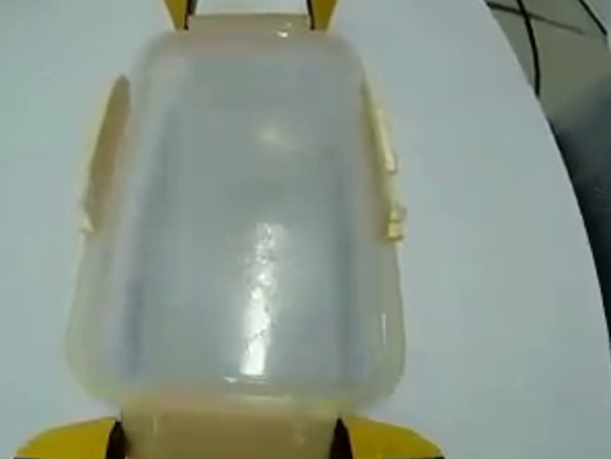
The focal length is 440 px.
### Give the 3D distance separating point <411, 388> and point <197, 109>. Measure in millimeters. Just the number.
180

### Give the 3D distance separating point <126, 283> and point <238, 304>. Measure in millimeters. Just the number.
53

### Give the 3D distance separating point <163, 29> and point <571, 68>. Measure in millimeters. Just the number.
2164

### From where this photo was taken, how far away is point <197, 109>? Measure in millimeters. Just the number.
222

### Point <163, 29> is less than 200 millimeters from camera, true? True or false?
False

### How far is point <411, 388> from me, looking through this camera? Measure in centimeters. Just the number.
19.6

